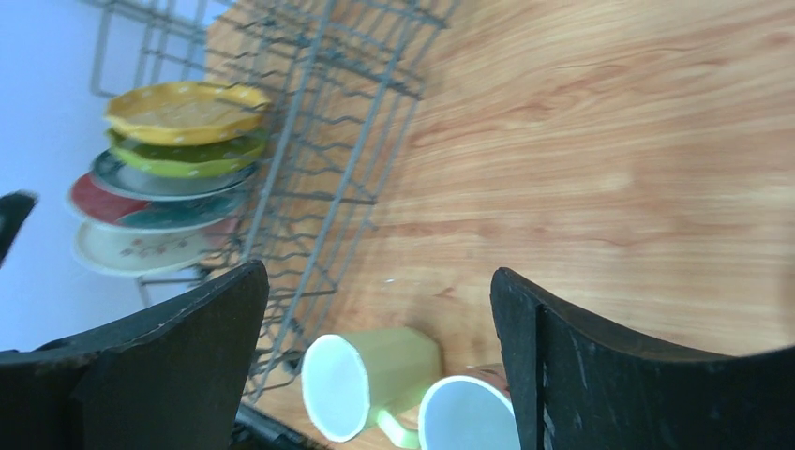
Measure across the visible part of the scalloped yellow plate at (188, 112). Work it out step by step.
Physical size ≈ 18.3 cm
Opposite edges: (105, 113), (262, 113)
Size in pixels = 262 − 105 = 157 px
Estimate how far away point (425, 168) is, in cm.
41.6
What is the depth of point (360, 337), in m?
0.333
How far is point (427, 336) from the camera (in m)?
0.396
